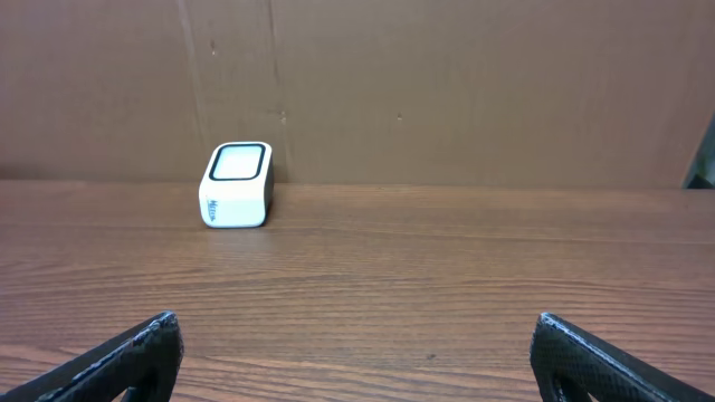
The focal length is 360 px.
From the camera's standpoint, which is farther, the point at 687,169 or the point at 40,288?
the point at 687,169

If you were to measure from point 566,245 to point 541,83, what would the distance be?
0.837 ft

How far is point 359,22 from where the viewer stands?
1.763ft

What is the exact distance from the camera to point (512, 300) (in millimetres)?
366

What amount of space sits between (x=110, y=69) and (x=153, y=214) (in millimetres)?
263

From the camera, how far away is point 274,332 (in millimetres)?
335

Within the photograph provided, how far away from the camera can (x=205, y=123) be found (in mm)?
625

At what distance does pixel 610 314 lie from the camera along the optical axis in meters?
0.346

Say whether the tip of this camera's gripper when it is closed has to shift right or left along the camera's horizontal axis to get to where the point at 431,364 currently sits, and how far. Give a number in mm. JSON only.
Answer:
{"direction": "right", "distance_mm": 65}

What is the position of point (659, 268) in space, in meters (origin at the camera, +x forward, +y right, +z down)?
(0.410, 0.349, 0.079)

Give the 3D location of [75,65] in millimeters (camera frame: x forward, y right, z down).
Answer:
(601, -467, -225)

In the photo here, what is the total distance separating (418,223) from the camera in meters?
0.512

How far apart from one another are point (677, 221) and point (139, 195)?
830 mm

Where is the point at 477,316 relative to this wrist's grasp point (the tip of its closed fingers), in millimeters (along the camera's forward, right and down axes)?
(253, 119, 78)

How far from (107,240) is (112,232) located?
0.071 feet

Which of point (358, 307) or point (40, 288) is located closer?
point (358, 307)

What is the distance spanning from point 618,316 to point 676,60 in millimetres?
421

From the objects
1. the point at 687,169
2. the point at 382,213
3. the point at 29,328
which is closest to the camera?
the point at 29,328

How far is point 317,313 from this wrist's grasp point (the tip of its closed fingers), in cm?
27.5

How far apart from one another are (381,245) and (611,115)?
42.7 centimetres

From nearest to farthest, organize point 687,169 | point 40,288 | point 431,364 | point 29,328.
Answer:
point 431,364
point 29,328
point 40,288
point 687,169

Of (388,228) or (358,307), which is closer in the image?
(358,307)

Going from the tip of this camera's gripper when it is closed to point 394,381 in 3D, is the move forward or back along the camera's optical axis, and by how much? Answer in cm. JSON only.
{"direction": "forward", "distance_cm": 19.1}

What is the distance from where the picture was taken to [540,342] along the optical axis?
0.296 ft

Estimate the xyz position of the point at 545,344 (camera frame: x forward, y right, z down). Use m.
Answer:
(0.088, 0.047, 0.035)

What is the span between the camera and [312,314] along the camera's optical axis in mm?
355

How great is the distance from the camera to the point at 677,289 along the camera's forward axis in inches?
14.80
